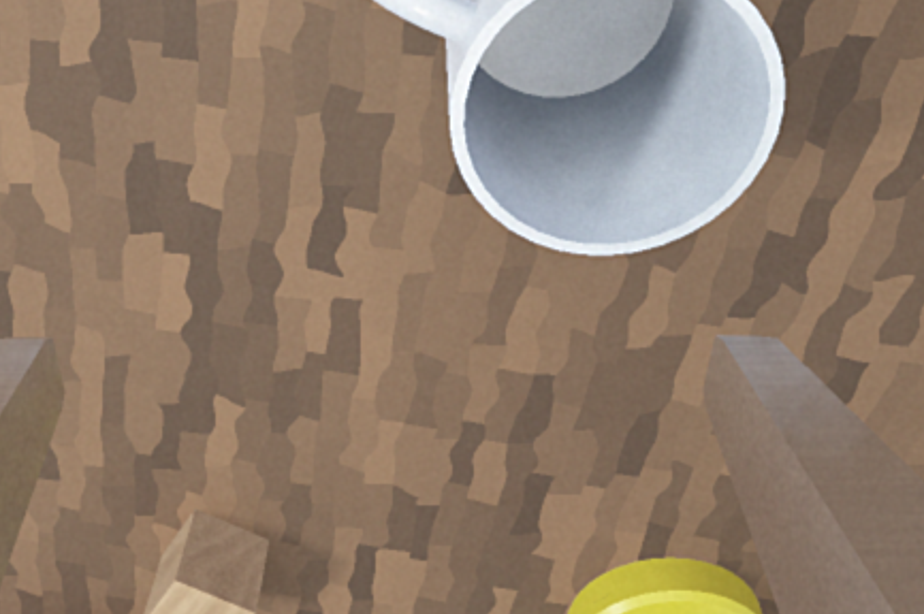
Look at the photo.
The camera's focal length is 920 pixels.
How far sideways must you move the gripper to be aligned with the mug?
A) 0.068 meters left
B) 0.068 meters right
-> B
How far sideways must you move the gripper to be aligned with the spot at (600, 269)?
A) 0.082 meters left
B) 0.082 meters right
-> B
How far sideways must you move the gripper to be aligned with the block?
A) 0.073 meters left
B) 0.073 meters right
-> A
